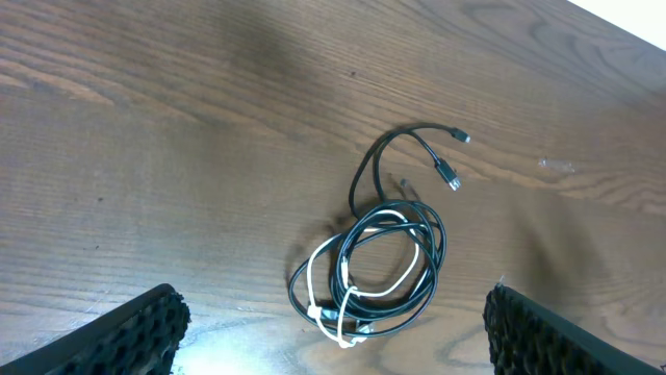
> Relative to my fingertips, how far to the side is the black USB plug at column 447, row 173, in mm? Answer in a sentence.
I'd say 143 mm to the right.
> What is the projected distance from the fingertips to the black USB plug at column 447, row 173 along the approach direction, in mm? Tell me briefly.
323 mm along the approach axis.
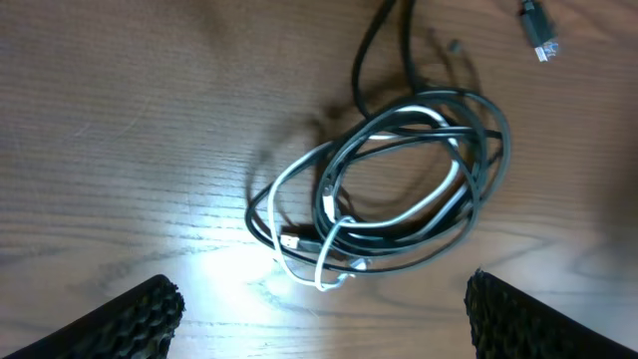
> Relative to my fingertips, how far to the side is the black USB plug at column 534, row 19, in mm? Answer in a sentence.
I'd say 149 mm to the right.
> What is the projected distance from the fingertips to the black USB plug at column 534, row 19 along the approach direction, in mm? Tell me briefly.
179 mm along the approach axis.
